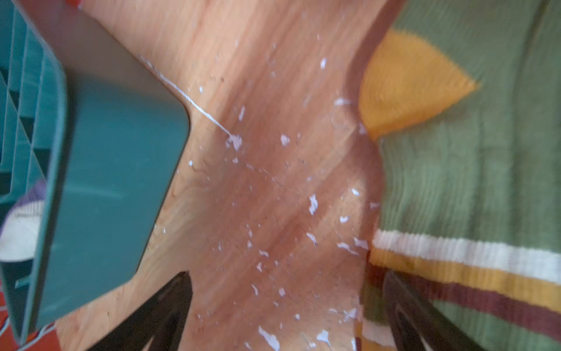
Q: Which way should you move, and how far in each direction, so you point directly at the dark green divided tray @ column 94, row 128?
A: 0.113 m left; 0.055 m up.
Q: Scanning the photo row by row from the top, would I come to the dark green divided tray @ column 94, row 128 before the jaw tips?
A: Yes.
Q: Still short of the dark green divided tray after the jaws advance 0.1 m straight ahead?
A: No.
